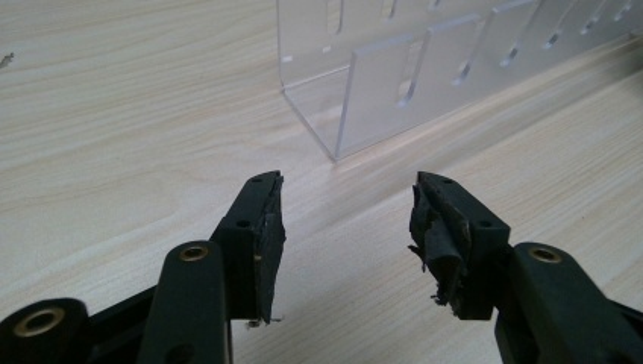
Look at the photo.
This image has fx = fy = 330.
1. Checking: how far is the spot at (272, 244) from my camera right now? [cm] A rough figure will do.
9 centimetres.
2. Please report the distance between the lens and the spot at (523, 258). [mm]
66 millimetres.
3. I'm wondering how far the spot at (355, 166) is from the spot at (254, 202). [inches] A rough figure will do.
4 inches.
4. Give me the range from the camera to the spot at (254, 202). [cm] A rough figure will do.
9 centimetres.
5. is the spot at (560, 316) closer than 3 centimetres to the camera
No.
